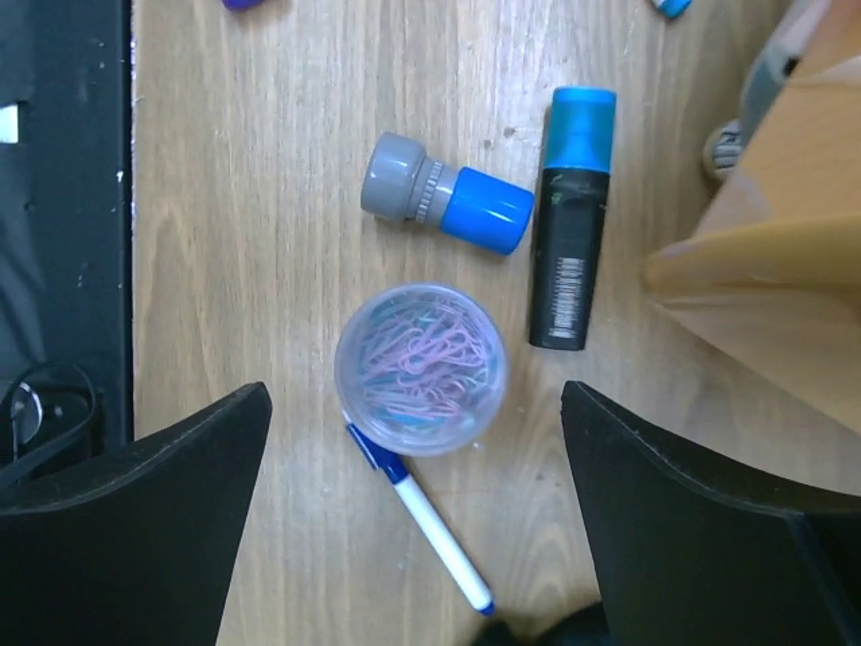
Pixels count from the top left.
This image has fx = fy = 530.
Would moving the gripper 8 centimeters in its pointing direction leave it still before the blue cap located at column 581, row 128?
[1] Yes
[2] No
1
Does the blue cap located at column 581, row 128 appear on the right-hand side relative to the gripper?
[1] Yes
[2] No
1
